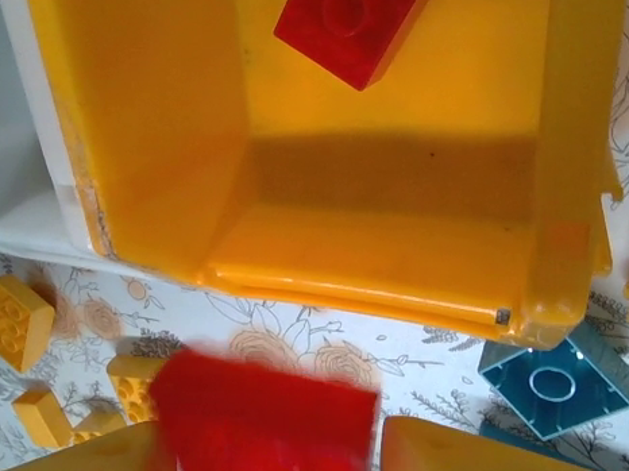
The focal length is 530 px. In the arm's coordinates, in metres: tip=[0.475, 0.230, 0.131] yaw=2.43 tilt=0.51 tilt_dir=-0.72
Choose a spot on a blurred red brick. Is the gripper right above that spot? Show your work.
Blurred red brick: at (267, 451)
Spot straight below the gripper: (277, 441)
Offset right in the image ≈ -0.001 m
Offset up in the image ≈ -0.001 m
Image right, in the arm's axes = (cos(yaw), sin(yaw)) = (cos(2.43), sin(2.43)) = (-0.757, 0.653)
Image up, in the arm's axes = (-sin(yaw), cos(yaw)) = (-0.653, -0.757)
Move = offset right × image right + offset up × image up = -0.001 × (-0.757, 0.653) + (-0.001) × (-0.653, -0.757) = (0.001, 0.000) m
Target = tip + move = (0.475, 0.230) + (0.001, 0.000) = (0.476, 0.230) m
Length of the move = √(0.001² + 0.000²) = 0.001 m
Lined up (within 0.02 m)? 0.001 < 0.02, so yes
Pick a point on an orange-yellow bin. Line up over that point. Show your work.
Orange-yellow bin: at (404, 227)
Spot straight below the gripper: (277, 441)
Offset right in the image ≈ -0.006 m (measured in the arm's xy plane; from this camera angle, the point appears right of the landing spot)
Offset up in the image ≈ 0.001 m
Image right, in the arm's axes = (cos(yaw), sin(yaw)) = (cos(2.43), sin(2.43)) = (-0.757, 0.653)
Image up, in the arm's axes = (-sin(yaw), cos(yaw)) = (-0.653, -0.757)
Move = offset right × image right + offset up × image up = -0.006 × (-0.757, 0.653) + 0.001 × (-0.653, -0.757) = (0.004, -0.005) m
Target = tip + move = (0.475, 0.230) + (0.004, -0.005) = (0.479, 0.225) m
Length of the move = √(0.004² + (-0.005)²) = 0.006 m
Lined up to begin with (within 0.02 m)? 0.006 < 0.02, so yes
